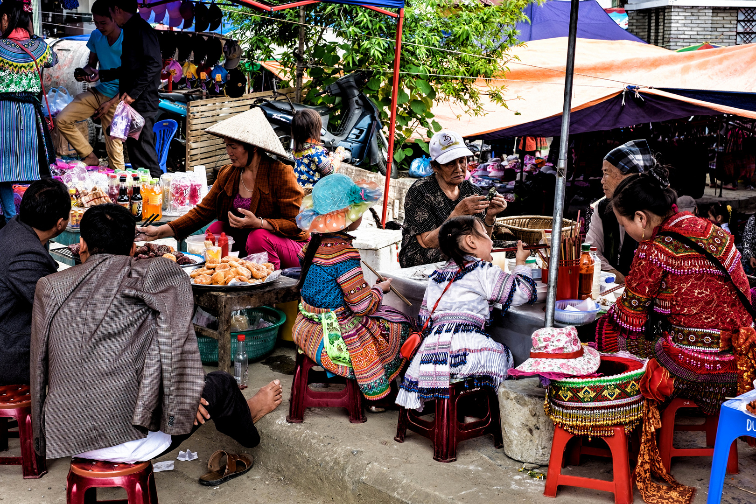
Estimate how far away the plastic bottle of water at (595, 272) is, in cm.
323.8
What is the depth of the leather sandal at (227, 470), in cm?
332.6
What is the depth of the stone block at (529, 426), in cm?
287.5
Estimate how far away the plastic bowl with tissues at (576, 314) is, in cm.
298.6
